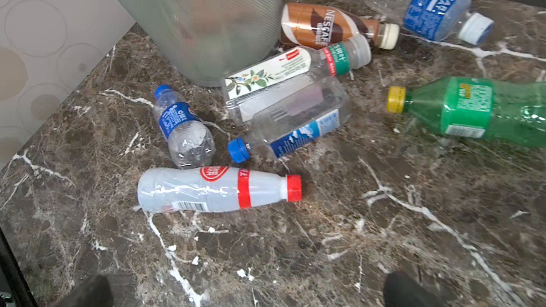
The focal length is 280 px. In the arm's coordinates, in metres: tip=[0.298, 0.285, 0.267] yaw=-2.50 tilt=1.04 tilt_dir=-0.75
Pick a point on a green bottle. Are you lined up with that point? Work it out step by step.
Green bottle: at (521, 114)
Where the gripper would land, going straight down: (315, 302)
Error right in the image ~ 0.222 m
Error up in the image ~ 0.143 m
Image right, in the arm's axes = (cos(yaw), sin(yaw)) = (cos(-2.50), sin(-2.50)) = (-0.801, -0.598)
Image up, in the arm's axes = (-sin(yaw), cos(yaw)) = (0.598, -0.801)
Move = error right * image right + error up * image up = 0.222 * (-0.801, -0.598) + 0.143 * (0.598, -0.801) = (-0.092, -0.247) m
New position = tip + move = (0.298, 0.285) + (-0.092, -0.247) = (0.206, 0.038) m
Length of the move = sqrt((-0.092)**2 + (-0.247)**2) = 0.264 m
Lined up (within 0.02 m)? 0.264 >= 0.02, so no
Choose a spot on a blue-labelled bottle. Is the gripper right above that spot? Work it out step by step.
Blue-labelled bottle: at (189, 138)
Where the gripper would land, going straight down: (315, 302)
Error right in the image ~ -0.135 m
Error up in the image ~ 0.177 m
Image right, in the arm's axes = (cos(yaw), sin(yaw)) = (cos(-2.50), sin(-2.50)) = (-0.801, -0.598)
Image up, in the arm's axes = (-sin(yaw), cos(yaw)) = (0.598, -0.801)
Move = error right * image right + error up * image up = -0.135 * (-0.801, -0.598) + 0.177 * (0.598, -0.801) = (0.214, -0.061) m
New position = tip + move = (0.298, 0.285) + (0.214, -0.061) = (0.512, 0.224) m
Length of the move = sqrt(0.214**2 + (-0.061)**2) = 0.223 m
Lined up (within 0.02 m)? 0.223 >= 0.02, so no
